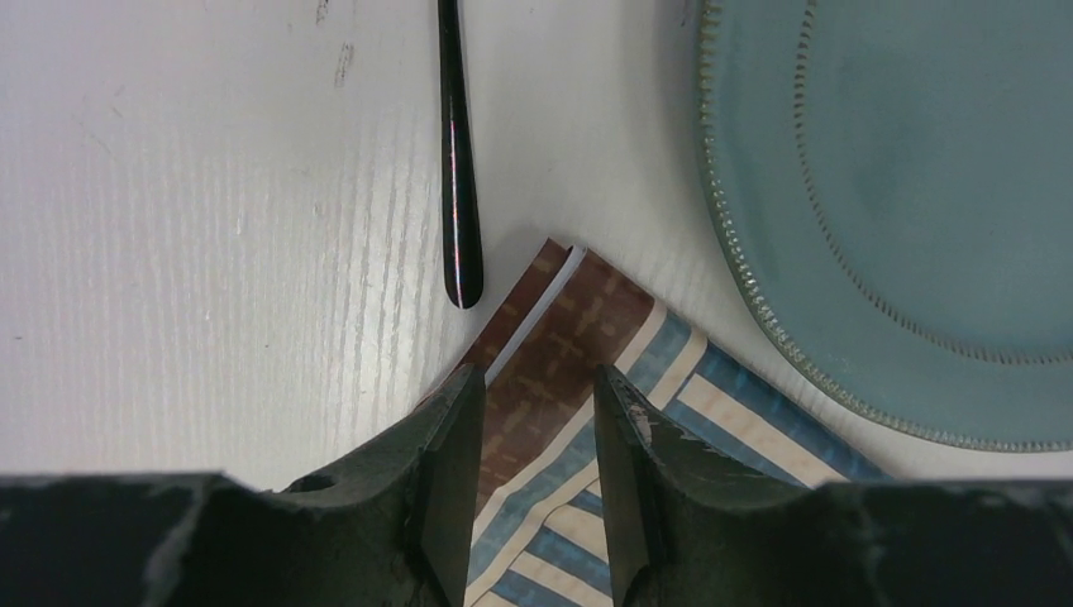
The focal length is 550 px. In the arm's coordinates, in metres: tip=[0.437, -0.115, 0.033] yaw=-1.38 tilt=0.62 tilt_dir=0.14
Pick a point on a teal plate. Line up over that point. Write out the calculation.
Teal plate: pixel (888, 106)
Spot straight below the gripper: (537, 362)
Offset right in the image: about 0.093 m
Offset up in the image: about 0.070 m
Image right, in the arm's axes = (cos(yaw), sin(yaw)) = (cos(-1.38), sin(-1.38)) = (0.190, -0.982)
Image up, in the arm's axes = (-sin(yaw), cos(yaw)) = (0.982, 0.190)
Move = offset right * image right + offset up * image up = 0.093 * (0.190, -0.982) + 0.070 * (0.982, 0.190) = (0.086, -0.078) m
Target = tip + move = (0.437, -0.115) + (0.086, -0.078) = (0.523, -0.193) m
Length of the move = sqrt(0.086^2 + (-0.078)^2) = 0.116 m
Lined up already (within 0.02 m)? 0.116 >= 0.02, so no
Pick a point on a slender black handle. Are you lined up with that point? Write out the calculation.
Slender black handle: pixel (463, 258)
Spot straight below the gripper: (537, 362)
Offset right in the image: about -0.020 m
Offset up in the image: about 0.029 m
Image right, in the arm's axes = (cos(yaw), sin(yaw)) = (cos(-1.38), sin(-1.38)) = (0.190, -0.982)
Image up, in the arm's axes = (-sin(yaw), cos(yaw)) = (0.982, 0.190)
Move = offset right * image right + offset up * image up = -0.020 * (0.190, -0.982) + 0.029 * (0.982, 0.190) = (0.025, 0.025) m
Target = tip + move = (0.437, -0.115) + (0.025, 0.025) = (0.462, -0.090) m
Length of the move = sqrt(0.025^2 + 0.025^2) = 0.035 m
Lined up (within 0.02 m)? 0.035 >= 0.02, so no
